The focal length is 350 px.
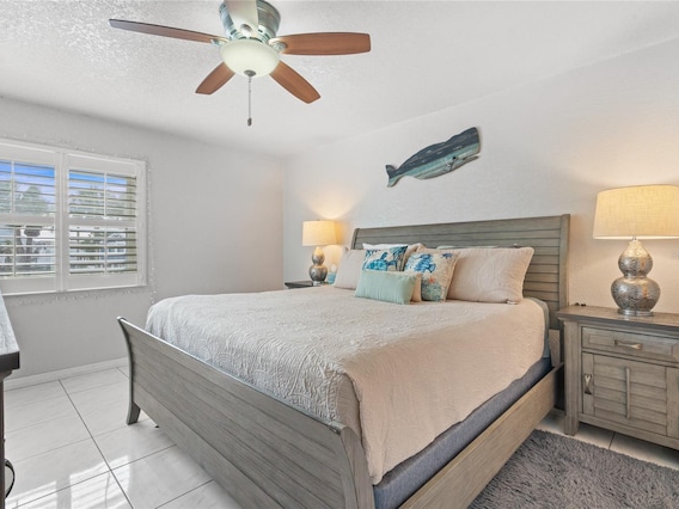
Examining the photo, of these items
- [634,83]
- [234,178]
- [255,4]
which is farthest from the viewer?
[234,178]

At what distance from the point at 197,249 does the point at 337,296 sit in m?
2.24

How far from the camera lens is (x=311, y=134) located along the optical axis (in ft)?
13.0

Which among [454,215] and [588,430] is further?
[454,215]

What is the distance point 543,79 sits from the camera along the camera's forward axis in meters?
2.73

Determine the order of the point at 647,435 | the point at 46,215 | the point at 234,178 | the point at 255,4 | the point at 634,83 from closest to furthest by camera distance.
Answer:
the point at 255,4 → the point at 647,435 → the point at 634,83 → the point at 46,215 → the point at 234,178

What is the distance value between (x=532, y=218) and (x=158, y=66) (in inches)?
119

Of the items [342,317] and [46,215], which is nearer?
[342,317]

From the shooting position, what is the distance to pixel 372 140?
3.88 m

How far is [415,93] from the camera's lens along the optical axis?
9.67 feet

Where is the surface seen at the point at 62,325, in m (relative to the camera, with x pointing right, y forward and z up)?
(-2.56, 3.15, -0.66)

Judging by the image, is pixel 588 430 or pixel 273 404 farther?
pixel 588 430

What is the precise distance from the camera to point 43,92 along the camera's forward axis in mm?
2807

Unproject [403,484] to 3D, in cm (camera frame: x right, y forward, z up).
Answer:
(21, 113, -75)

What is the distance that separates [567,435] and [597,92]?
7.64 ft

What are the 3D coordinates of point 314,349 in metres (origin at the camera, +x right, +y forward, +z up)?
(-0.09, 1.23, -0.34)

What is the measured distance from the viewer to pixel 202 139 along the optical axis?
401 cm

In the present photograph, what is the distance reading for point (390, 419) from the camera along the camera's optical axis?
3.66 ft

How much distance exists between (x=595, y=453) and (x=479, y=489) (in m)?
0.99

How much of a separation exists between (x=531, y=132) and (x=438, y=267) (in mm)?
1363

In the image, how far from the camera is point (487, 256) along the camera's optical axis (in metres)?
2.58

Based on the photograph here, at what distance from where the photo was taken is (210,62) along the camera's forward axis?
2.42 meters

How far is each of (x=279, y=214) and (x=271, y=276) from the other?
892mm
